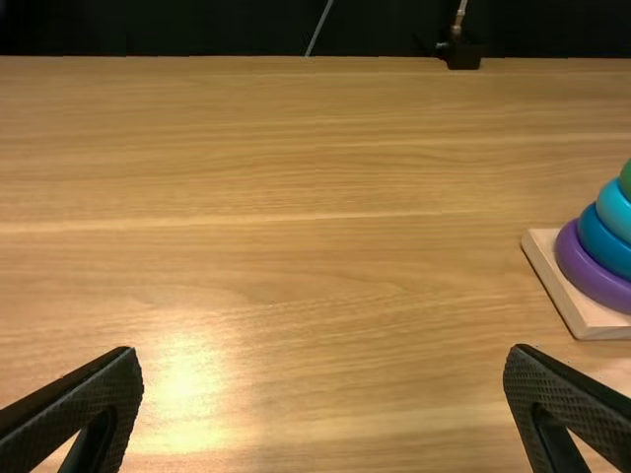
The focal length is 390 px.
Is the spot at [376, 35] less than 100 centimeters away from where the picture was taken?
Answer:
yes
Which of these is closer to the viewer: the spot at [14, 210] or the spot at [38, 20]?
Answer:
spot at [14, 210]
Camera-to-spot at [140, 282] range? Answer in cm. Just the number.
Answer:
25.9
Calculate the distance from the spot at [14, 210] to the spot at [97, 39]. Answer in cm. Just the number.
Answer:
37.2
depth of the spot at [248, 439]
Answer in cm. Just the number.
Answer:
19.2
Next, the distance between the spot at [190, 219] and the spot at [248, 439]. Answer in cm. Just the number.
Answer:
17.5
